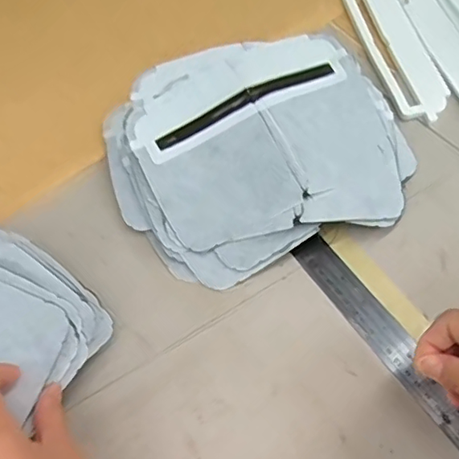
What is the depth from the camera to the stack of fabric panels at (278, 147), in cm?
43.6
